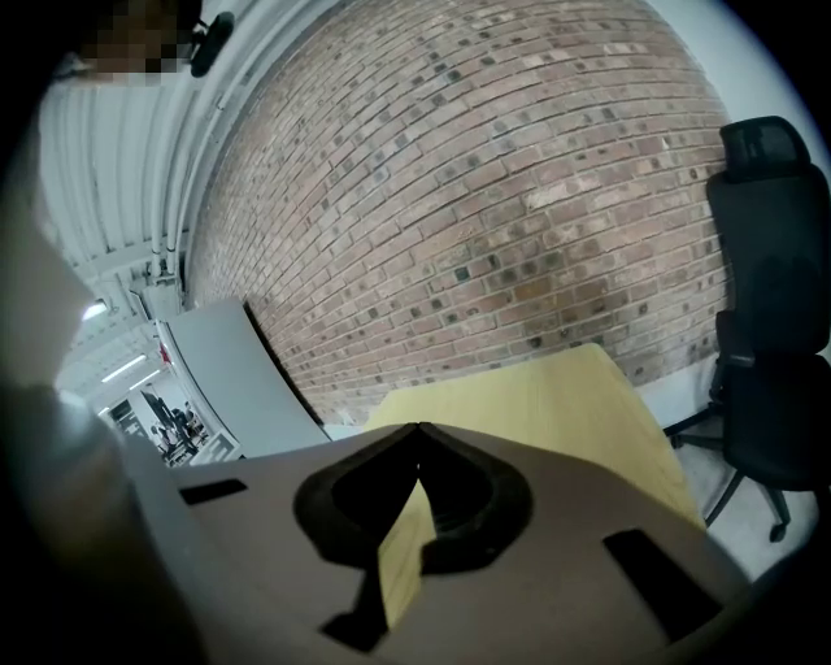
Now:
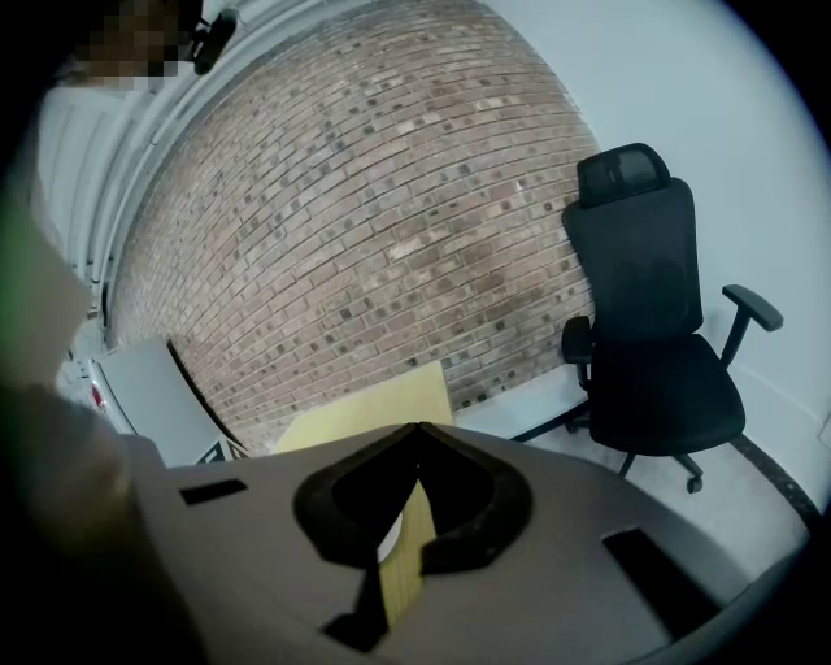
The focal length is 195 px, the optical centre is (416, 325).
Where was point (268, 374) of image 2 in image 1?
[354, 340]
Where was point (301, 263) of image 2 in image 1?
[409, 209]
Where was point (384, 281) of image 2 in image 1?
[519, 234]
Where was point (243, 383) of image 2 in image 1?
[324, 348]
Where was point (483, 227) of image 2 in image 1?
[635, 184]
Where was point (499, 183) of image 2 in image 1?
[645, 136]
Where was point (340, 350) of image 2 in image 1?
[448, 318]
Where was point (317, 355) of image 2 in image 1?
[417, 322]
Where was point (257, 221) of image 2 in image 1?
[352, 163]
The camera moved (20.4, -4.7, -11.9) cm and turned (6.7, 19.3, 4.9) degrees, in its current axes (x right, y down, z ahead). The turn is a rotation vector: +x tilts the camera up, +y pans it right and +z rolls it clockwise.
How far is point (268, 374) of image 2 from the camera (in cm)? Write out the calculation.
In image 1: (354, 340)
Lens distortion: too large to triangulate
Depth by eye ≈ 83.4 cm
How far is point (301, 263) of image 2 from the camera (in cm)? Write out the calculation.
In image 1: (409, 209)
Lens distortion: too large to triangulate
Depth by eye ≈ 67.7 cm
